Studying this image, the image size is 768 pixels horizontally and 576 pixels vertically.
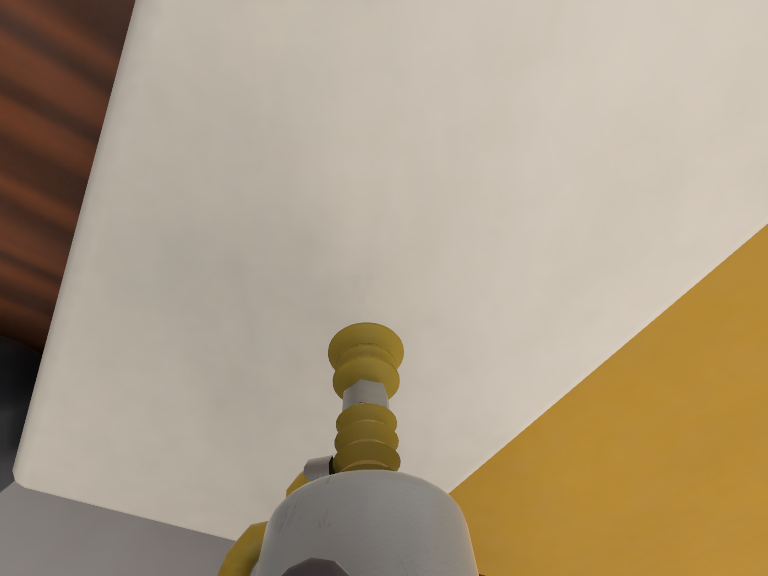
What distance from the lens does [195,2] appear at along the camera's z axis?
4.39 inches

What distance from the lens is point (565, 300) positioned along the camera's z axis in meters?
0.17

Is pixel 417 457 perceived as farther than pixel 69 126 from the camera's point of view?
Yes

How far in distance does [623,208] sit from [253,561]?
0.17 metres

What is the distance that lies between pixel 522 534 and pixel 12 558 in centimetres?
104.7

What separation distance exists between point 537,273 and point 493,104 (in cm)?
7.3

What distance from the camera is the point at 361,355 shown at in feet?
0.36

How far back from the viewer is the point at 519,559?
0.40 m

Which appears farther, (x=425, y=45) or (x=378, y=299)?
(x=378, y=299)

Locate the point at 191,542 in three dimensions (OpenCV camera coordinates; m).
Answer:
(-0.499, 0.660, 0.968)

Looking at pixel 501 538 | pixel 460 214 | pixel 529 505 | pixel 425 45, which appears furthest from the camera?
pixel 501 538

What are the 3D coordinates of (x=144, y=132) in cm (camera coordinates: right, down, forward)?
(-8.3, -5.4, 12.9)

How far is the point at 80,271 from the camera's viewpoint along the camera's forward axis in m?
0.15

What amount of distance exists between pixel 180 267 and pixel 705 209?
0.712 feet

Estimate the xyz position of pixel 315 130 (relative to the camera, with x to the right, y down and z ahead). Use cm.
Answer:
(-2.4, -5.5, 13.1)

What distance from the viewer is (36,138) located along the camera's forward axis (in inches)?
7.00

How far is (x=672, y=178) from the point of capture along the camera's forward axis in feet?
0.48

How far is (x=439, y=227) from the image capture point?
151 millimetres

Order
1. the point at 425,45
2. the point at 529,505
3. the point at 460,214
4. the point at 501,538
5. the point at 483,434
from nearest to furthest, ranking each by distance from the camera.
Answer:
the point at 425,45
the point at 460,214
the point at 483,434
the point at 529,505
the point at 501,538

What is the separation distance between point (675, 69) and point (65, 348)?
271 millimetres

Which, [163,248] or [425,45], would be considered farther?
[163,248]

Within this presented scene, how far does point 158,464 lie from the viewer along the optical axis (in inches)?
8.55

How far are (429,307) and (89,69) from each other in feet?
0.60
